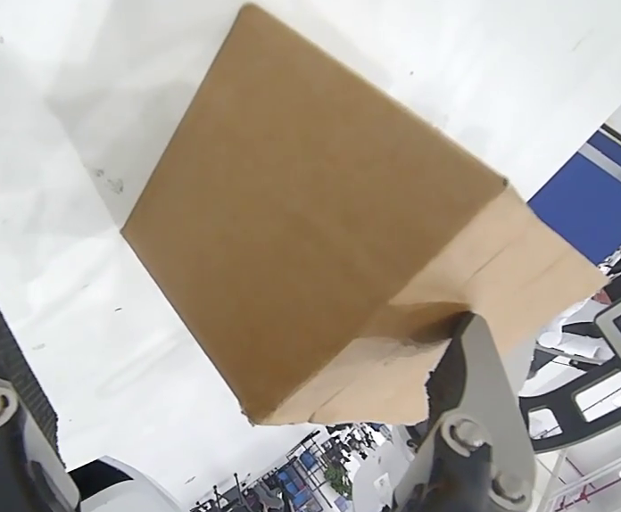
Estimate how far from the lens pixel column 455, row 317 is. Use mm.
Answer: That's 120 mm.
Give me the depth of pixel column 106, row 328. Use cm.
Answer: 17.2 cm from the camera.
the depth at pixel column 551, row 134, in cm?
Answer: It's roughly 43.7 cm from the lens.
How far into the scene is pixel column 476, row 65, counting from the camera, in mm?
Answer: That's 237 mm.
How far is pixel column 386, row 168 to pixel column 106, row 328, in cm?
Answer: My estimate is 13.8 cm.
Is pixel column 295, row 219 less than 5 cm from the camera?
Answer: No.
